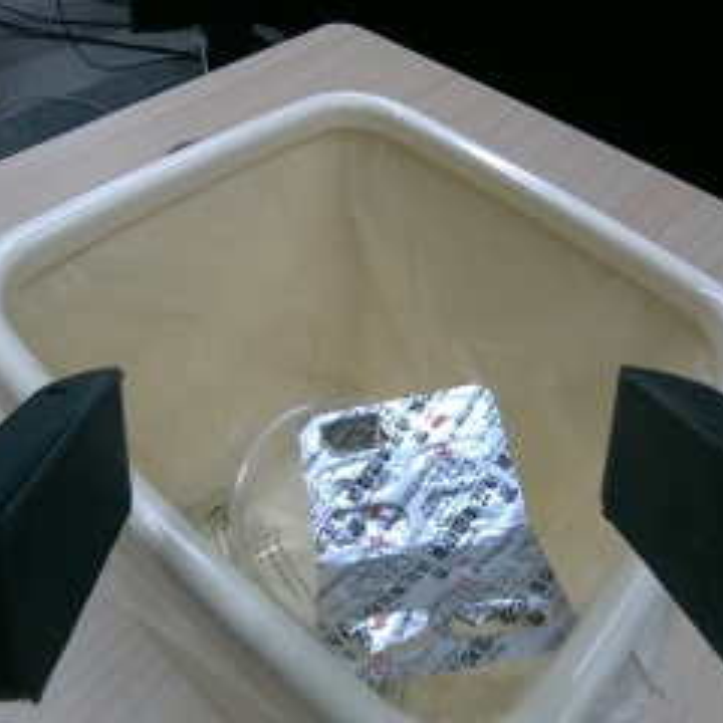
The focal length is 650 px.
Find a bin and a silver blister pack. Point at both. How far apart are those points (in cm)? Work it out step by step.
Bin: at (134, 194), depth ≈ 17.3 cm
Silver blister pack: at (426, 522), depth ≈ 17.4 cm
Difference in the image plane ≈ 11.7 cm
Depth difference = 17.4 - 17.3 = 0.1 cm
Total distance = √(difference in the image plane² + depth difference²) = √(11.7² + 0.1²) = 11.7 cm
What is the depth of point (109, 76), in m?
1.681
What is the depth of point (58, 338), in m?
0.177
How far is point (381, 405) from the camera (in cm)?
18.8
